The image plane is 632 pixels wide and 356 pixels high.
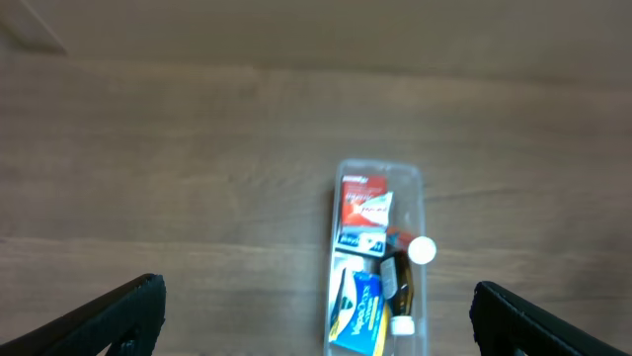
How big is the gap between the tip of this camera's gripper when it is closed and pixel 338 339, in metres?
0.411

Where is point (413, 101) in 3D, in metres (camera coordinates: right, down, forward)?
(0.196, -0.160, 0.657)

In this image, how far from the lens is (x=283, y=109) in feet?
2.058

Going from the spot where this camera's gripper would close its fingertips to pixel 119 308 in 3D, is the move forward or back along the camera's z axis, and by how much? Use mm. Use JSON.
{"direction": "back", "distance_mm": 21}

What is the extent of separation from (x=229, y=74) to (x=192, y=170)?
214 millimetres

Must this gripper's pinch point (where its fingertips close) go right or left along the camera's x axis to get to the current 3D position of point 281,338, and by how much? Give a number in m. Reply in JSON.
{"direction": "left", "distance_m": 0.054}

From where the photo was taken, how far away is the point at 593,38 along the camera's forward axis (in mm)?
590

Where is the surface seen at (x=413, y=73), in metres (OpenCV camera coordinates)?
(0.203, -0.225, 0.681)

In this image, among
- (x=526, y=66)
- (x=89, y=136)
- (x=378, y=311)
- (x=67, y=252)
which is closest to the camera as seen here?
(x=378, y=311)

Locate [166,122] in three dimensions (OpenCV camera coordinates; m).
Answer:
(-0.284, -0.107, 0.599)

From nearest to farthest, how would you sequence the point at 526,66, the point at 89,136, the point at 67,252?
the point at 67,252 < the point at 89,136 < the point at 526,66

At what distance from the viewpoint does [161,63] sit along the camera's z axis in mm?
641

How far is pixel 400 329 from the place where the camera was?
0.435 m

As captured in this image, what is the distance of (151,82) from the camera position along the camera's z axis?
62.5 centimetres

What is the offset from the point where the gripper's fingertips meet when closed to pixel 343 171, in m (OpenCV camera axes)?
(0.043, -0.047, 0.438)

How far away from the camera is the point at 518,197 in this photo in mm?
601

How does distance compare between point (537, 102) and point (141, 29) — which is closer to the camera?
point (141, 29)

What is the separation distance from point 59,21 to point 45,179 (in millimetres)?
282

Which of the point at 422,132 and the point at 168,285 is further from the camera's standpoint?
the point at 422,132

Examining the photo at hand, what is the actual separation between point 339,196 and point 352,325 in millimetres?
189

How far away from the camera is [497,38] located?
59.3cm

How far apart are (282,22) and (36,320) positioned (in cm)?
61.1

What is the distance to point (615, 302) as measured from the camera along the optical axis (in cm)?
54.7

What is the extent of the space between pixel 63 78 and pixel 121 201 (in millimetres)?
289

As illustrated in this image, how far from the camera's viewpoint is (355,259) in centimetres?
52.1

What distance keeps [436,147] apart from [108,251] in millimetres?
607

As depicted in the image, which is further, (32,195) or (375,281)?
(32,195)
